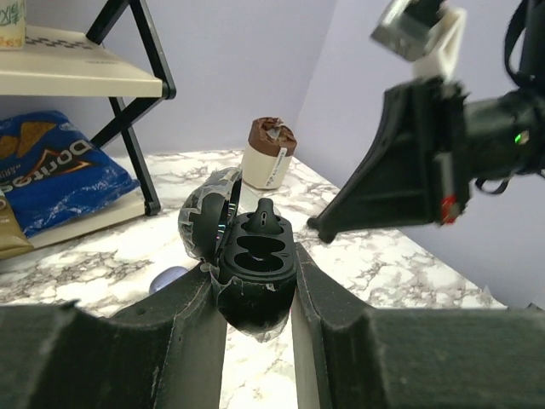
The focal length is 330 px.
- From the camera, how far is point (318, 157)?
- Around 39.4 in
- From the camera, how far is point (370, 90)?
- Around 33.1 in
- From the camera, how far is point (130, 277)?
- Around 17.8 in
